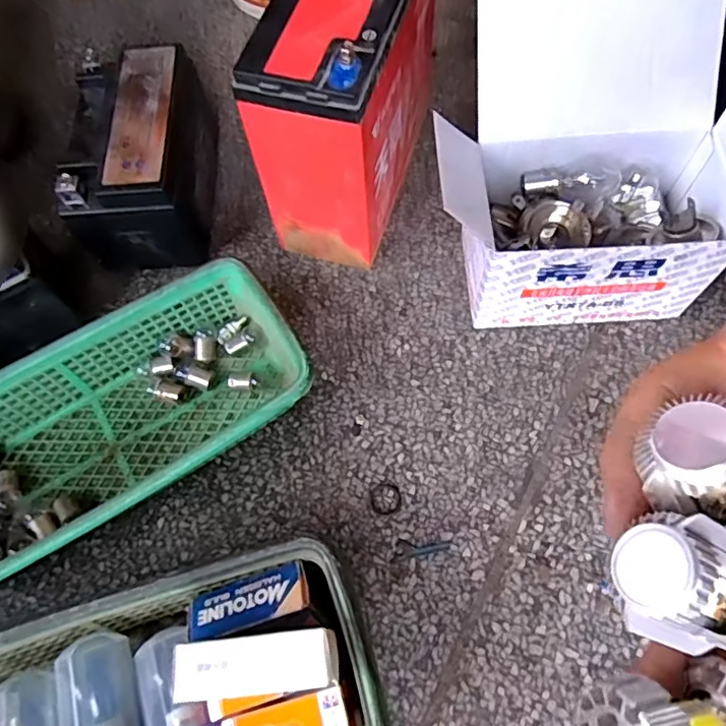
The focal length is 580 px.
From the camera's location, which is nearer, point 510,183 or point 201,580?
point 201,580

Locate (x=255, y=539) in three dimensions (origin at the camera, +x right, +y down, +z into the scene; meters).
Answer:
(-0.072, 0.118, 0.389)

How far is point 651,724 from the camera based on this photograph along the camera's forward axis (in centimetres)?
14.7

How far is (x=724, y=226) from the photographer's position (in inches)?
14.60

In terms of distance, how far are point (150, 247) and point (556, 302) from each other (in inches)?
12.06

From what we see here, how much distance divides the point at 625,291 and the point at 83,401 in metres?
0.397

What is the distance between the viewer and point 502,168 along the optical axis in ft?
1.347

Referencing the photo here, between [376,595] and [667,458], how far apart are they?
10.54 inches

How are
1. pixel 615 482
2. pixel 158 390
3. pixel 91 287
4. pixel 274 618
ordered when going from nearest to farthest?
pixel 615 482, pixel 274 618, pixel 158 390, pixel 91 287

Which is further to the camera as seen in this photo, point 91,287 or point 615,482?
point 91,287

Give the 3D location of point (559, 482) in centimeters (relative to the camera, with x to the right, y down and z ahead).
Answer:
(13.4, 8.1, 39.4)

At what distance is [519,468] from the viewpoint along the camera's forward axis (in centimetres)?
40.0

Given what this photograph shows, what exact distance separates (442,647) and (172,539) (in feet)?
0.622

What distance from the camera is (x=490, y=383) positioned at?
425 mm

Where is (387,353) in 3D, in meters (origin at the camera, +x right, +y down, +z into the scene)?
(0.019, -0.007, 0.439)

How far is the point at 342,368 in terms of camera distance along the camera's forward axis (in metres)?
0.436

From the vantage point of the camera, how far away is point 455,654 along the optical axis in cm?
35.5

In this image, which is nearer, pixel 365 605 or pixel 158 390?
pixel 365 605

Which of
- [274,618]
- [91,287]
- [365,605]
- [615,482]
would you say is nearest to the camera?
[615,482]

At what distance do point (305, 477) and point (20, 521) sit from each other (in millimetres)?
193

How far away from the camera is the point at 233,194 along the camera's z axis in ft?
1.665

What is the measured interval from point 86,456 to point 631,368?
401 mm

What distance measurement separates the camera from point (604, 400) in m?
0.416
